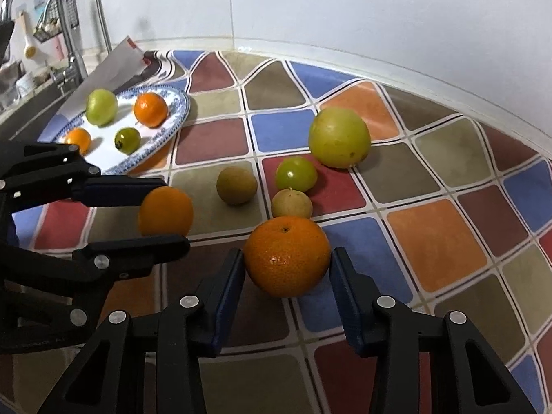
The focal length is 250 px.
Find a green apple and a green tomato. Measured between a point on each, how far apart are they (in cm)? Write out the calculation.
Green apple: at (339, 138), depth: about 17.7 cm
Green tomato: at (296, 172), depth: about 17.1 cm
Offset in the image plane: about 4.0 cm
Depth offset = 17.7 - 17.1 = 0.6 cm
Straight-line distance = sqrt(offset in the image plane^2 + depth offset^2) = sqrt(4.0^2 + 0.6^2) = 4.0 cm
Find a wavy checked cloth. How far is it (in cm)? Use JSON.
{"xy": [439, 248], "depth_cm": 15.1}
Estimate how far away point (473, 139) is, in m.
0.195
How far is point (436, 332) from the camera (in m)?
0.061
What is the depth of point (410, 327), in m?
0.062
